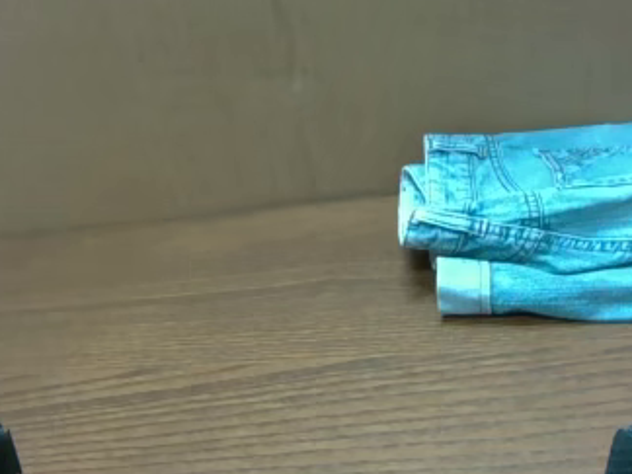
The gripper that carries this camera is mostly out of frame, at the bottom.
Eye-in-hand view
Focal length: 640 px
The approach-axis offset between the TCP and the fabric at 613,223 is 319 millimeters.
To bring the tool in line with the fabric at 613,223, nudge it right.
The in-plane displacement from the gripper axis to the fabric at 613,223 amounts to 203 millimeters to the right and 106 millimeters down.
